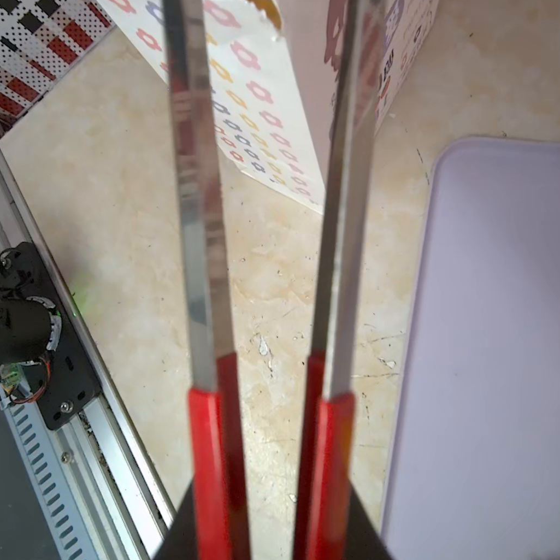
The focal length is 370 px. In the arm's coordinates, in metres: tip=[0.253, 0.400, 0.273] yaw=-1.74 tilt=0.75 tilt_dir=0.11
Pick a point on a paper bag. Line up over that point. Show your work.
Paper bag: at (270, 74)
Spot straight below the gripper: (335, 379)
Error right in the image ≈ -0.003 m
Error up in the image ≈ 0.126 m
Image right, in the arm's axes = (cos(yaw), sin(yaw)) = (cos(-1.74), sin(-1.74)) = (-0.168, -0.986)
Image up, in the arm's axes = (-sin(yaw), cos(yaw)) = (0.986, -0.168)
Move = error right * image right + error up * image up = -0.003 * (-0.168, -0.986) + 0.126 * (0.986, -0.168) = (0.125, -0.018) m
New position = tip + move = (0.253, 0.400) + (0.125, -0.018) = (0.378, 0.382) m
Length of the move = sqrt(0.125^2 + (-0.018)^2) = 0.126 m
Already lined up (within 0.02 m)? 0.126 >= 0.02, so no
